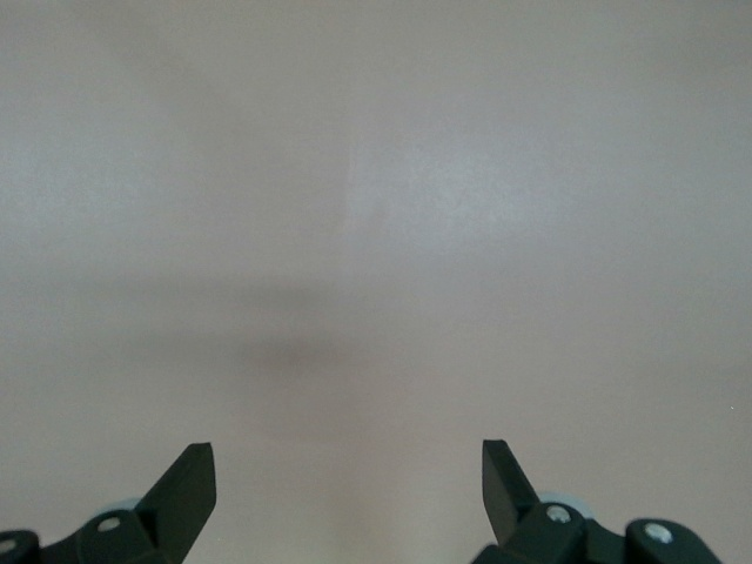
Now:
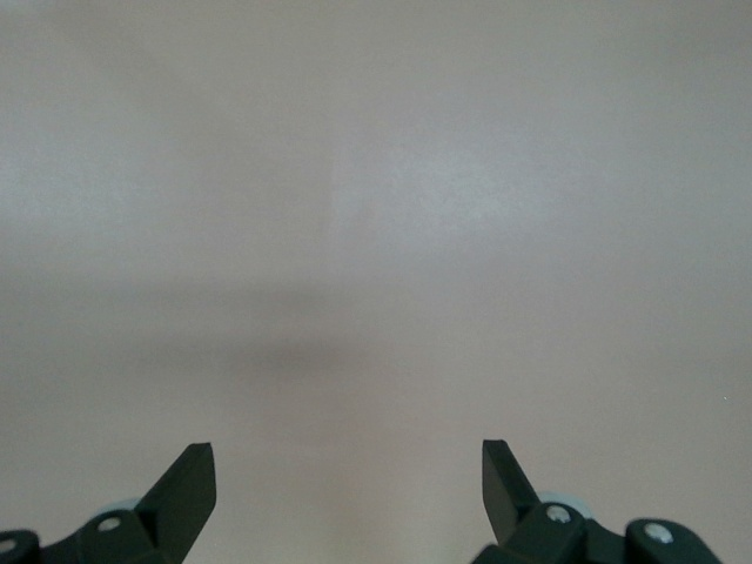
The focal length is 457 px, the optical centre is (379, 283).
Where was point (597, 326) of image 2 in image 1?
[607, 331]
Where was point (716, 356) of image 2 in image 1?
[724, 365]
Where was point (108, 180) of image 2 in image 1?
[123, 172]
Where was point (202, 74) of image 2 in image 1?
[221, 69]
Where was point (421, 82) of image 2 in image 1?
[439, 83]
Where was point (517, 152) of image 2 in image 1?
[533, 156]
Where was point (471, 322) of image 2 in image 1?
[482, 324]
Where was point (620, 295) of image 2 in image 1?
[631, 302]
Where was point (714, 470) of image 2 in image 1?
[720, 479]
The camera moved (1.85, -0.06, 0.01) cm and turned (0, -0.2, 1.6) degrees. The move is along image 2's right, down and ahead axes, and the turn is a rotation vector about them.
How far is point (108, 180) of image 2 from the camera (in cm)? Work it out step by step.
Match in image 1: (123, 172)
Lens distortion: small
Corrected for the turn = (123, 172) rotated by (0, 0.2, -1.6) degrees = (122, 179)
Parallax in x = 122 − 108 = 14 px
Pixels from centre = 122 − 379 = -257 px
Depth = (focal length × move right − pixels from centre × move ahead) ÷ parallax = (457 × 1.85 − (-257) × 0.01) ÷ 14 = (845.45 − (-2.57)) ÷ 14 = 848.02 ÷ 14 = 60.6 cm
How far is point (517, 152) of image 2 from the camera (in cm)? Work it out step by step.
Match in image 1: (533, 156)
Lens distortion: small
Corrected for the turn = (533, 156) rotated by (0, 0.2, -1.6) degrees = (531, 152)
Parallax in x = 531 − 517 = 14 px
Pixels from centre = 531 − 379 = 152 px
Depth = (focal length × move right − pixels from centre × move ahead) ÷ parallax = (457 × 1.85 − 152 × 0.01) ÷ 14 = (845.45 − 1.52) ÷ 14 = 843.93 ÷ 14 = 60.3 cm
